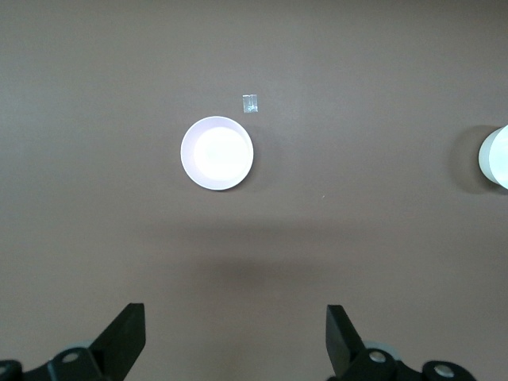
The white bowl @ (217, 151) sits fifty-four centimetres from the camera.
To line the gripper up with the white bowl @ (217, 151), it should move six centimetres left and ten centimetres up.
